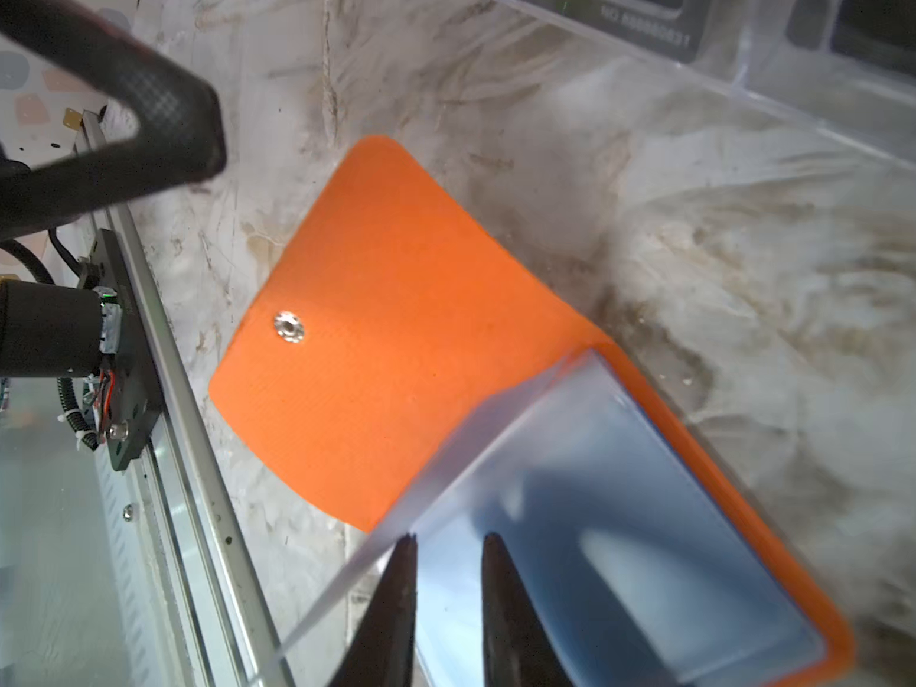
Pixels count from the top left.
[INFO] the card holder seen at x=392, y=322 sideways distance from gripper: left by 1.3cm
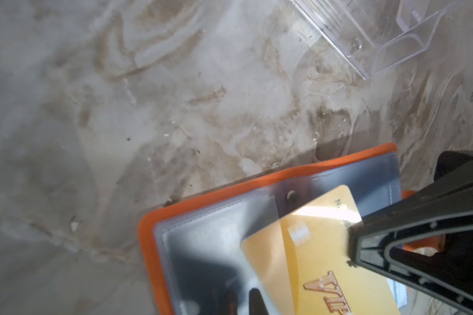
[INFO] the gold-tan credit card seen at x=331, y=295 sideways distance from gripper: right by 4.5cm
